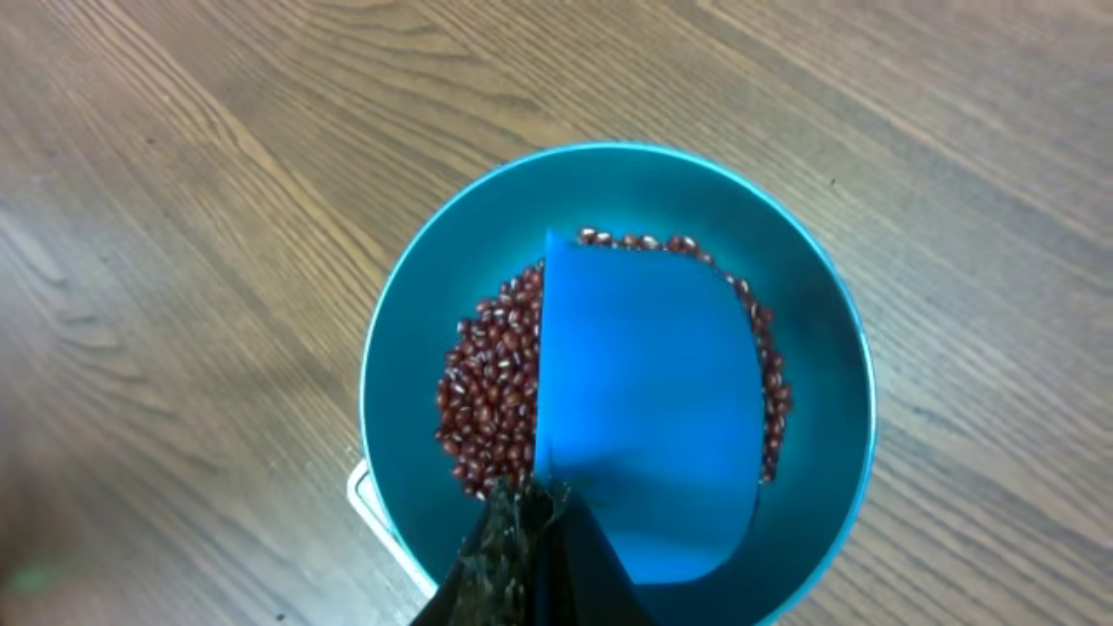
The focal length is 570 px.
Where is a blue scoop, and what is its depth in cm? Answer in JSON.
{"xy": [651, 374], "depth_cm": 10.9}
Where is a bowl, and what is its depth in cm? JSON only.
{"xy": [619, 188], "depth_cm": 20.9}
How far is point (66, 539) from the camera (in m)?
0.356
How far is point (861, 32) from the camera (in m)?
0.269
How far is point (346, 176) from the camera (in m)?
0.332
